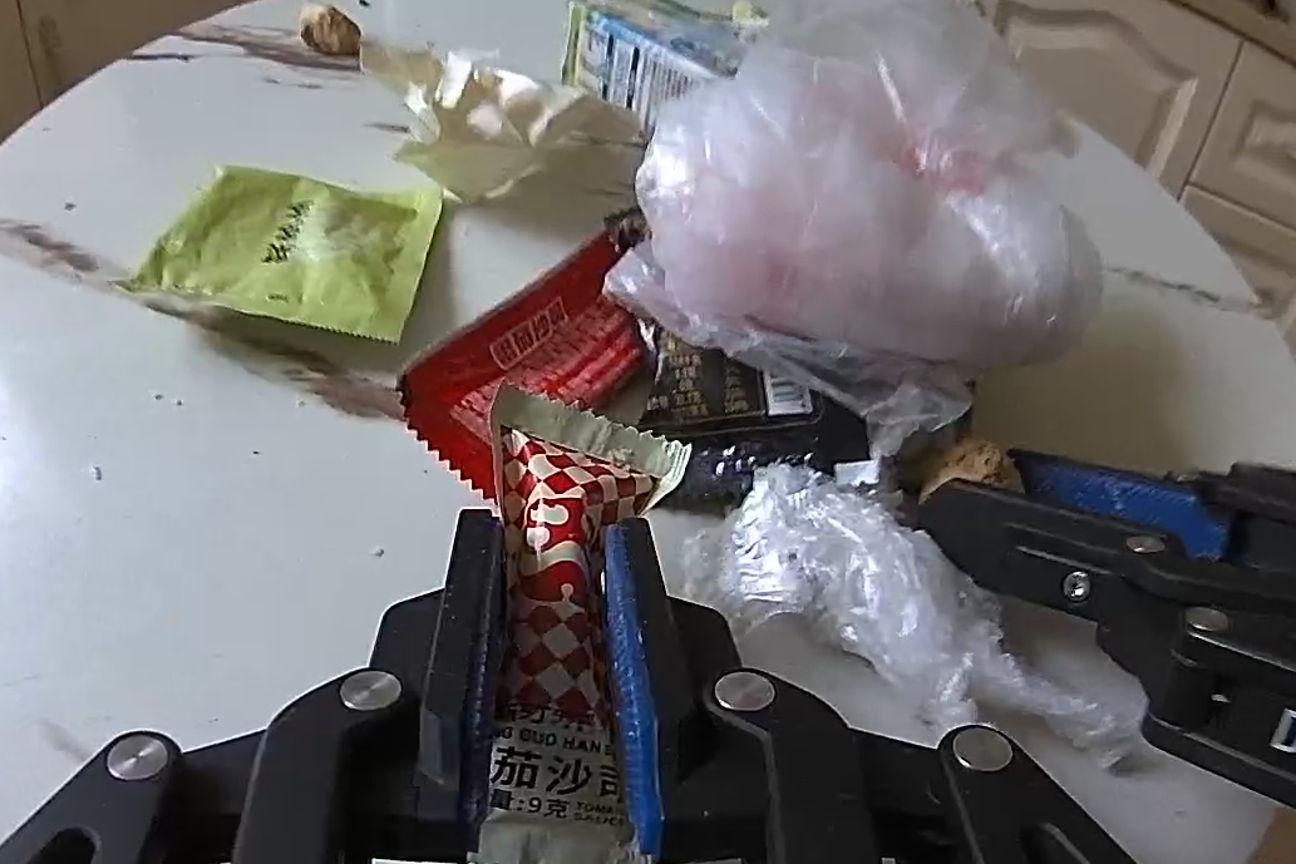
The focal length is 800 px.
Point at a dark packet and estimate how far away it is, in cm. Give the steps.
Position in the image: (743, 420)
Opposite edges: (644, 414), (860, 417)
Span in the image = √((860 − 644)² + (417 − 414)²) = 216 px
True span ≈ 5.7 cm
Distance = focal length × true span ÷ span in the image = 800 × 5.7 ÷ 216 = 21.1 cm
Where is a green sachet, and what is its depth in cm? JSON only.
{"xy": [359, 262], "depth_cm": 24.7}
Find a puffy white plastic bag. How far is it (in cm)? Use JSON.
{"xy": [819, 551], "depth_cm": 18.0}
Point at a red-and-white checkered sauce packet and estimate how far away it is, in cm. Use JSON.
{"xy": [561, 800], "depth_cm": 8.4}
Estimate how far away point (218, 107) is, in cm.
36.5
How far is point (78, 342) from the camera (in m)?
0.241
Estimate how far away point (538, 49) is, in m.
0.407
